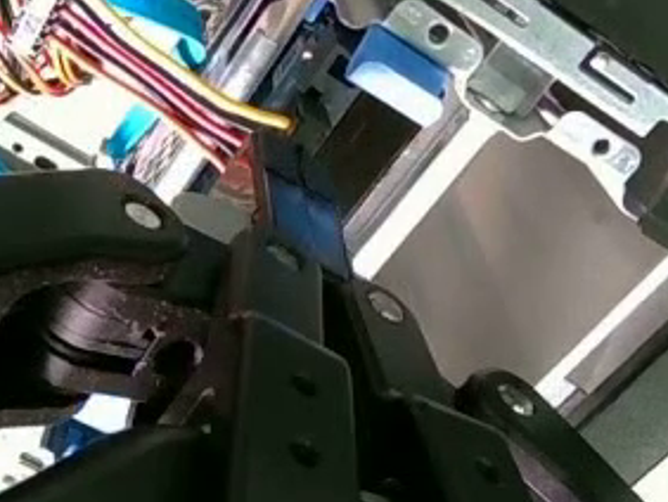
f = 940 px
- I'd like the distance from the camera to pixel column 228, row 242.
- about 12.7 centimeters
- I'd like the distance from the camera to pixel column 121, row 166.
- about 24.6 centimeters
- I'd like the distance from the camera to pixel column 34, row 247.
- about 9.5 centimeters
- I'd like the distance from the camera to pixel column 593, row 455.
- about 12.2 centimeters
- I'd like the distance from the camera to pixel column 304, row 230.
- about 13.7 centimeters
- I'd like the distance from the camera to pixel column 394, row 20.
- about 15.5 centimeters
